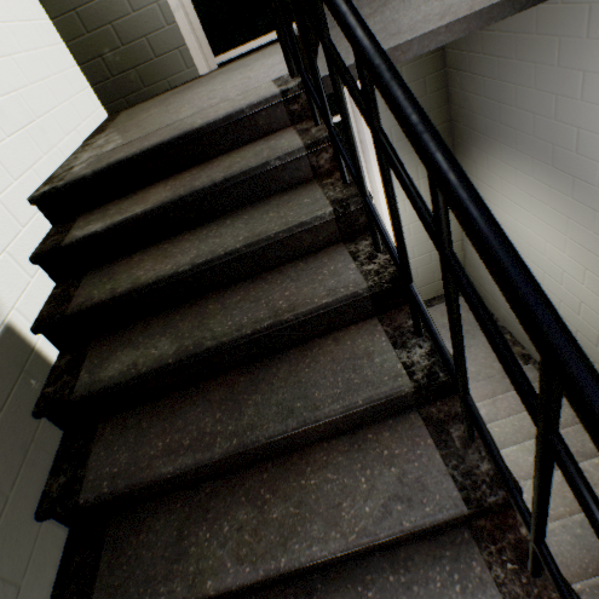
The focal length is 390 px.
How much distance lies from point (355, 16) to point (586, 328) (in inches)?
130

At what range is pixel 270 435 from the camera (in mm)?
1288

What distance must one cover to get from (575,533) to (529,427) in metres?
1.05

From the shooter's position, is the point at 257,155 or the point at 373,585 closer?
the point at 373,585

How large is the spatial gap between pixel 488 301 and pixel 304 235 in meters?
3.94

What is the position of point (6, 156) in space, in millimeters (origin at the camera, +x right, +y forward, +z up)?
(-1428, 1772, 700)

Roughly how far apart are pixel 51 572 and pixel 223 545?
62cm

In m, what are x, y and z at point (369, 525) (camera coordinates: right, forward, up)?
(0.20, 1.18, -0.64)

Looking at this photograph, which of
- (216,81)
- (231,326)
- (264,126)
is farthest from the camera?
(216,81)

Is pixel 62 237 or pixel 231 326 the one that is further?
pixel 62 237

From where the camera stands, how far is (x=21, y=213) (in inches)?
68.8

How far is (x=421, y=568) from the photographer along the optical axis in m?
1.22

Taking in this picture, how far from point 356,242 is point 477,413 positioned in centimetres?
77

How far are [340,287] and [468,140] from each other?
3.05 m

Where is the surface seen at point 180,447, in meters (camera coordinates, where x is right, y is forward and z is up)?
(-0.41, 1.36, -0.50)

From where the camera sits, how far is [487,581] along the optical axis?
1156mm

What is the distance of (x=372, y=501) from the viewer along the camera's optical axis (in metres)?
1.22

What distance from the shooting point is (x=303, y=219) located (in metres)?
1.50

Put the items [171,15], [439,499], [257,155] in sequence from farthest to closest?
[171,15] > [257,155] > [439,499]

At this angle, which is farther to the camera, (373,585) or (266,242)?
(266,242)

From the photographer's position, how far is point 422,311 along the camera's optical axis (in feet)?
3.87

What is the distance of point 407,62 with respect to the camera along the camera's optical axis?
3411 mm

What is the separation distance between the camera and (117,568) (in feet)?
4.30
